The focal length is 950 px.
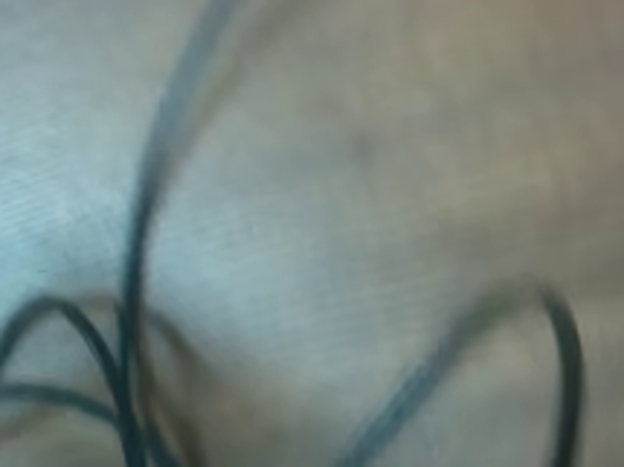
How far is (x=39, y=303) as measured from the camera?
0.23 meters

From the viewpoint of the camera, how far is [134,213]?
0.22m

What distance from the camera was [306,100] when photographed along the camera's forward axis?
0.666ft

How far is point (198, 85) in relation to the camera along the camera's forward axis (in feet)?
0.70

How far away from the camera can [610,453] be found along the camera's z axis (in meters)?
0.17

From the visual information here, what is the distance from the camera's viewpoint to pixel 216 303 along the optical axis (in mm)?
210

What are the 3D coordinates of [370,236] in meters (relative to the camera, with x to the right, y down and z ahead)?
(0.012, 0.001, 0.196)

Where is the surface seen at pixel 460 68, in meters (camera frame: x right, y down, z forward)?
(0.028, -0.032, 0.190)

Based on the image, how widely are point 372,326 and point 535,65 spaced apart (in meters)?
0.06

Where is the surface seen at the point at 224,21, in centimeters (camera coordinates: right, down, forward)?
(-2.0, -4.6, 21.2)

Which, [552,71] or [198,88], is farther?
[198,88]

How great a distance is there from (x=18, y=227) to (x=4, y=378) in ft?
0.13

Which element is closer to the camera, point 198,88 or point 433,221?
point 433,221

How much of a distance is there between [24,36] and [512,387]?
5.69 inches

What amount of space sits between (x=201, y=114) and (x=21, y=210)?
56mm

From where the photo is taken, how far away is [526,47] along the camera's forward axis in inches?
7.28

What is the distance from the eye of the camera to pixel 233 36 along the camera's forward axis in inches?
8.29

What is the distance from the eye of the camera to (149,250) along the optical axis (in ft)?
0.71

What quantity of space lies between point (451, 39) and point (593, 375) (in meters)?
0.07

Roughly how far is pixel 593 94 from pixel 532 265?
3.3 centimetres
